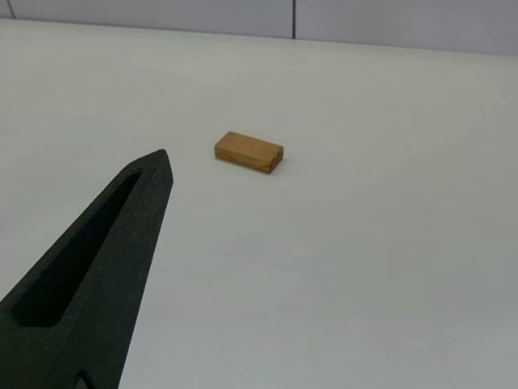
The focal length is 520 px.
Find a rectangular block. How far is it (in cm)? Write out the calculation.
Location: (254, 153)
Edge pixels: (217, 142), (280, 161)
Size in the image = √((280 - 217)² + (161 - 142)²) = 66 px
Physical size ≈ 6.2 cm
Depth = focal length · physical size / size in the image = 520 · 6.2 / 66 = 48.8 cm
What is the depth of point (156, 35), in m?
0.687
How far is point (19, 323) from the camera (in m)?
0.077
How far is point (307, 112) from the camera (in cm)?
55.5
